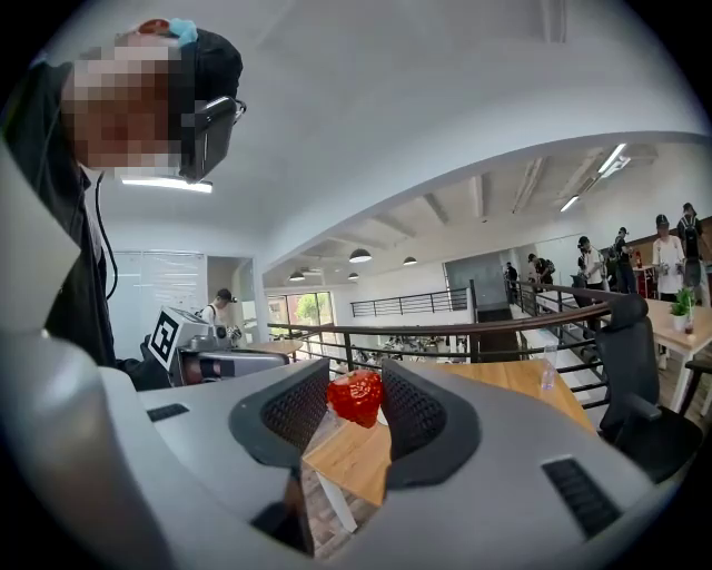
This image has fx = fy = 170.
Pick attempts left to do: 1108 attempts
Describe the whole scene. A gripper holds a shiny red strawberry-like object in a bright, white-walled indoor space with wooden-topped tables and a dark railing. A person with a pixelated face and a dark cap is close by on the left, and several other people stand in the background. Lamps hang from the ceiling, and greenery shows through a window.
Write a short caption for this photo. Gripper at work in a busy, bright workspace
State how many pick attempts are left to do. There are 1108 attempts left to do.
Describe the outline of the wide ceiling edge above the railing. A broad, curved arch
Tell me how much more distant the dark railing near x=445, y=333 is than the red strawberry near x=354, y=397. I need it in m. 0.95 m
